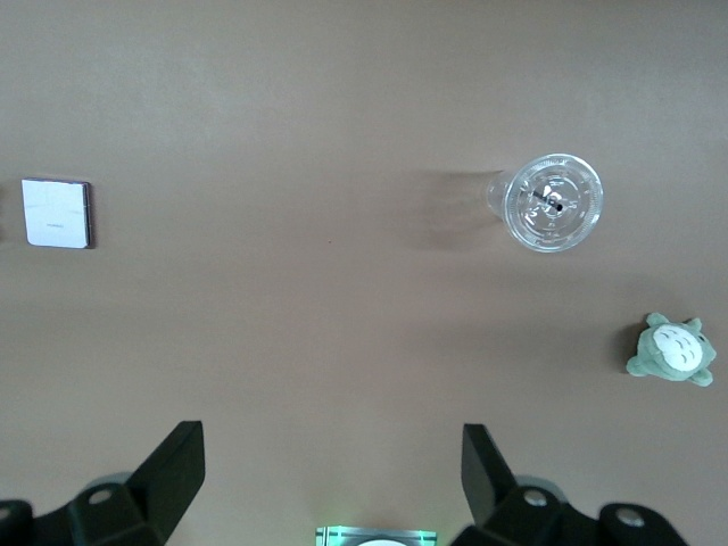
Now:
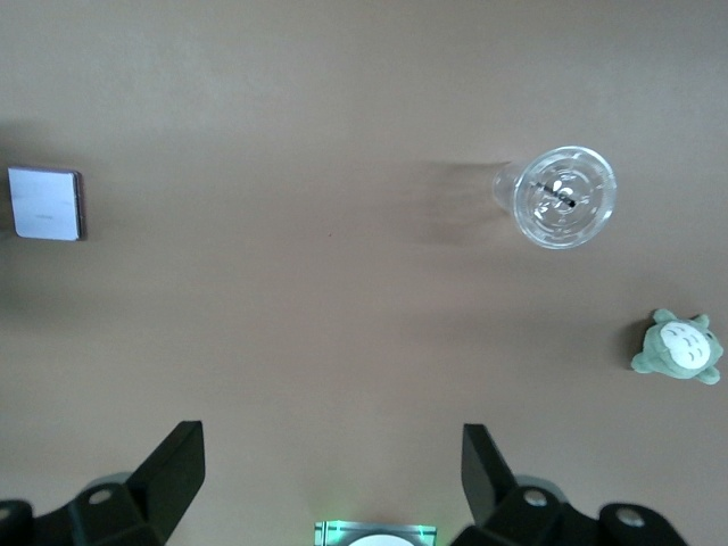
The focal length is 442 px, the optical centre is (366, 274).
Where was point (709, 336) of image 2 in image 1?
[701, 338]
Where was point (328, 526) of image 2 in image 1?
[329, 531]
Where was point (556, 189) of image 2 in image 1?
[546, 194]
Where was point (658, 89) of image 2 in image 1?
[644, 100]
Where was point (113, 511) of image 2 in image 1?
on the gripper
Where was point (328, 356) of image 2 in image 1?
[328, 361]
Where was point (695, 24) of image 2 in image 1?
[677, 39]
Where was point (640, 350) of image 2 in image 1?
[635, 354]
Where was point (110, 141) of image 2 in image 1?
[119, 153]
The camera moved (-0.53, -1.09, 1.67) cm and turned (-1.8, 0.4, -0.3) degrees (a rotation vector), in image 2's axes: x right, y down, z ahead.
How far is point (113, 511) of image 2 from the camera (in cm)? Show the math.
Same point in image 1: it moves with the camera, so can't triangulate
Depth ≈ 10.1 cm
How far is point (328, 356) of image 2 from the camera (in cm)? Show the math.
Same point in image 1: (328, 361)
Lens distortion: small
With the camera's turn undone = (328, 361) rotated by (1.8, -0.4, 0.3) degrees = (325, 347)
Shift in y = 347 − 356 = -9 px, too small to triangulate
Depth ≈ 62.1 cm
